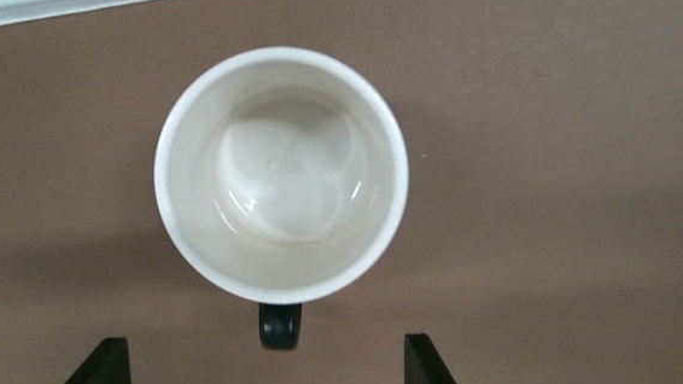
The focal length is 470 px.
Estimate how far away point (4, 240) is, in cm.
26.0
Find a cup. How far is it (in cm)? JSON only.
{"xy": [281, 175], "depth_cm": 24.3}
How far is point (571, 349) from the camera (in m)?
0.246
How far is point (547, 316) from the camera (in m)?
0.246
